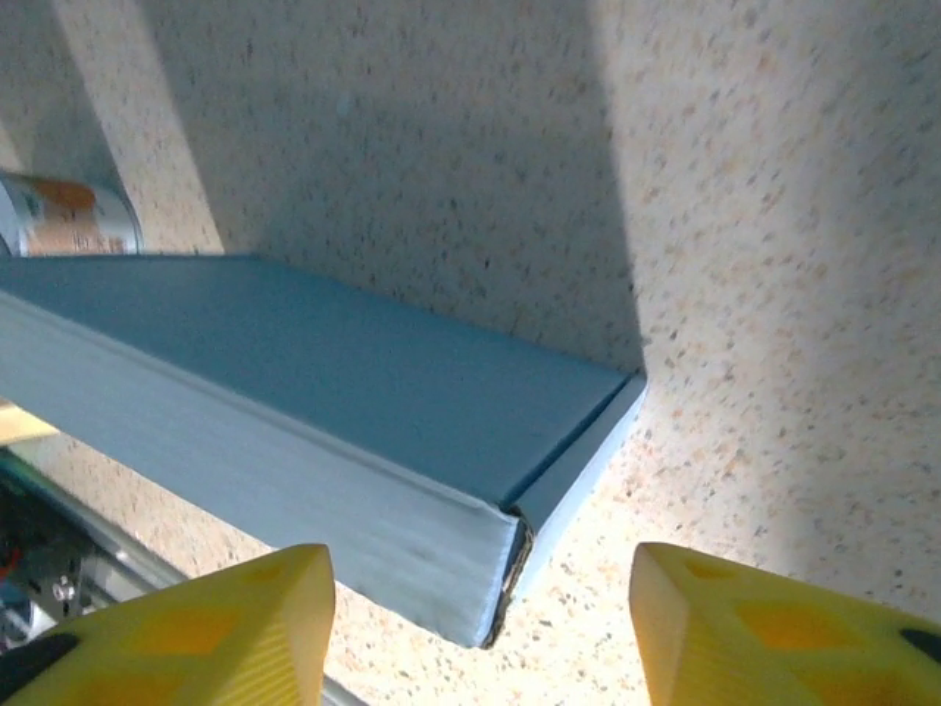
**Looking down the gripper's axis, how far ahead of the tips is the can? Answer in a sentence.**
The fingertips would draw even with the can after a forward move of 0.216 metres.

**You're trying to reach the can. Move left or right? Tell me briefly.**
Measured against the claw, the can lies left.

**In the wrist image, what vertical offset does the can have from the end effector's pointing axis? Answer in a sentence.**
In the end effector frame, the vertical misalignment between the approach axis and the can is 0.010 metres up.

